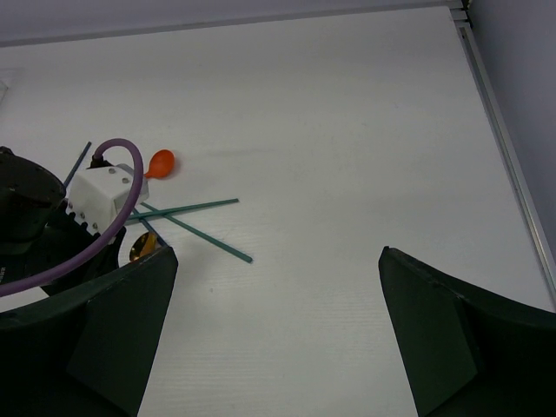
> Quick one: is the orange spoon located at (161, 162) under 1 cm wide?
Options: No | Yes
No
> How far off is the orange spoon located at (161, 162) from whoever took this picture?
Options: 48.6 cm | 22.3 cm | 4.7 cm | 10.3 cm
48.6 cm
